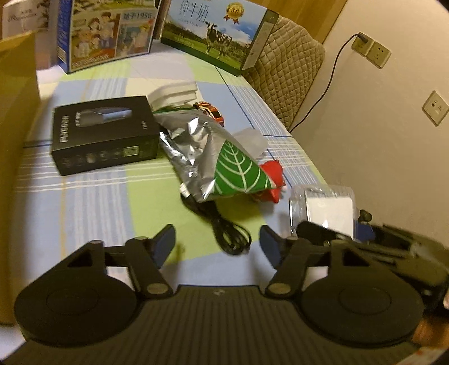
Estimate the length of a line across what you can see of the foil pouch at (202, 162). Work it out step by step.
True size ~ 7.0 cm
Edges: (182, 180), (232, 136)
Apparent size = sqrt((232 - 182)**2 + (180 - 136)**2) = 67 px
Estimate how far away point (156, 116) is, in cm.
24.5
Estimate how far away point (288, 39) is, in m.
0.62
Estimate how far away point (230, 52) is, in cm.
46.4
